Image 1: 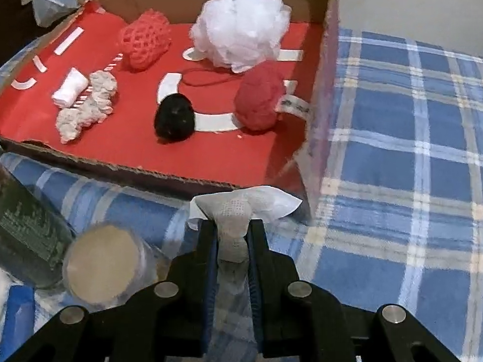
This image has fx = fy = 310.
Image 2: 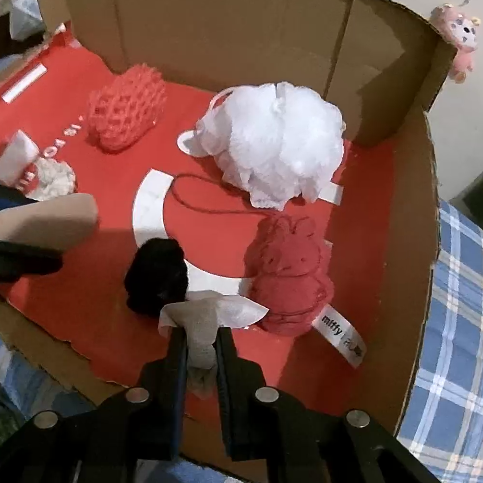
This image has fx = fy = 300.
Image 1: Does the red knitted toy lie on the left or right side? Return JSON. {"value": "left"}
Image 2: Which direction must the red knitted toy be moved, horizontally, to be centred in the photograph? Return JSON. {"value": "right"}
